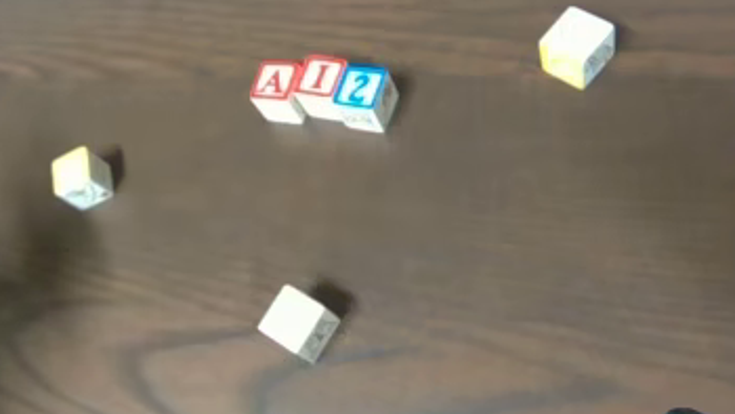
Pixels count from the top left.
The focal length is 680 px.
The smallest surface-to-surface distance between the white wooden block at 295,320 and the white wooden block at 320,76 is 12.4cm.
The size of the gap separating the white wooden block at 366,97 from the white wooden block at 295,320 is 11.8cm.
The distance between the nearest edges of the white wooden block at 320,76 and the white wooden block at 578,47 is 12.1cm.
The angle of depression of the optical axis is 61°.
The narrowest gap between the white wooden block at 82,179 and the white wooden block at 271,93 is 12.7cm.
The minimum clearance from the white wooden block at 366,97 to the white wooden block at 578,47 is 9.0cm.
